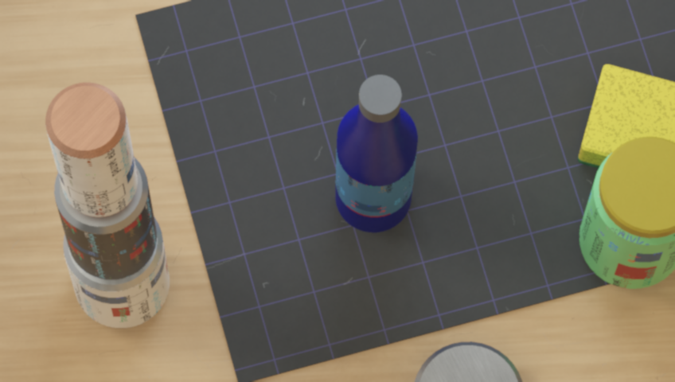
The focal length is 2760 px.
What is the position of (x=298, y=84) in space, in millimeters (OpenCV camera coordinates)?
(-31, -85, 2202)

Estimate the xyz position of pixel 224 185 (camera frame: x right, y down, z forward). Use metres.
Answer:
(-0.089, -0.004, 2.174)

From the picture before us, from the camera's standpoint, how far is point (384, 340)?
213.6 cm

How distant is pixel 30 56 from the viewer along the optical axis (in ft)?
7.249

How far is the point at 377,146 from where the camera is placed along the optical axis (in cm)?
200.4

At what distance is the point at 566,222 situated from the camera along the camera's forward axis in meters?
2.167

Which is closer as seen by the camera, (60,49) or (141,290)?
(141,290)

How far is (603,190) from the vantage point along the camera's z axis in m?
2.028

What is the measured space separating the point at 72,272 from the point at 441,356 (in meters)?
0.288

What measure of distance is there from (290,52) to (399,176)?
0.209 metres

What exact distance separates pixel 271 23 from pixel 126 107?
0.135m

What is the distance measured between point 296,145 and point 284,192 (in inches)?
1.61

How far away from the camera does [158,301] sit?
211.9cm

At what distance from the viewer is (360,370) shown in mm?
2131

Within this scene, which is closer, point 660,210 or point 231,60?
point 660,210

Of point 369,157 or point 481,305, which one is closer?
point 369,157

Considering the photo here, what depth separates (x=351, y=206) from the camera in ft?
6.952

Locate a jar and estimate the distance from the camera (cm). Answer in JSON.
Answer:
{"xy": [632, 215], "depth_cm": 202.2}
